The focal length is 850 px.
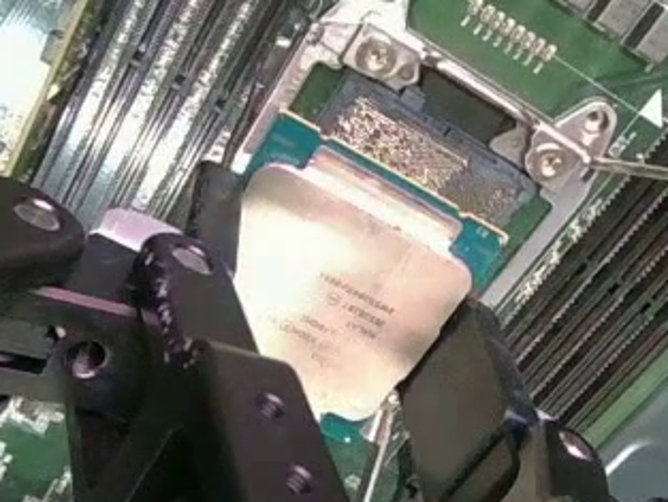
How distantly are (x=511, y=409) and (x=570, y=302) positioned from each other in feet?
0.327

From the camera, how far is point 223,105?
195mm

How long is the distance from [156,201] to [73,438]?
0.347ft

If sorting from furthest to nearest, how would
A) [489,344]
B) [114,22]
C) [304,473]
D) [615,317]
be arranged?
1. [615,317]
2. [114,22]
3. [489,344]
4. [304,473]

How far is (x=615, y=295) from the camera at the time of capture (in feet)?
0.713

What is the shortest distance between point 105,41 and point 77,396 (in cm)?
10.6

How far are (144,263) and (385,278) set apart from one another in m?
0.049

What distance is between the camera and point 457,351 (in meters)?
0.145

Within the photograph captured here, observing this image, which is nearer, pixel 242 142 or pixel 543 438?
pixel 543 438

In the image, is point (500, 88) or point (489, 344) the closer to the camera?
point (489, 344)

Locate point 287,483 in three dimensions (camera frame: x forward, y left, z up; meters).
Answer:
(0.075, 0.004, -0.021)

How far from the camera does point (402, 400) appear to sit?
0.154 m

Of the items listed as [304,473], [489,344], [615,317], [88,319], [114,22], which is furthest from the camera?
[615,317]

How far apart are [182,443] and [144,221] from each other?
50 millimetres

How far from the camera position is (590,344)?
0.223 m

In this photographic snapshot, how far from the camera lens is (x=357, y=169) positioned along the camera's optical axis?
0.143m

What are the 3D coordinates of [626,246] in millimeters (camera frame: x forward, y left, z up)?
(212, -71, 1)

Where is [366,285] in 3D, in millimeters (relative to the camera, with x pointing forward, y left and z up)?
(146, -5, -6)

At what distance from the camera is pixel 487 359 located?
136 mm

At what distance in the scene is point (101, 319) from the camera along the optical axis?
0.337 feet

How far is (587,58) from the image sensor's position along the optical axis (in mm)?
193
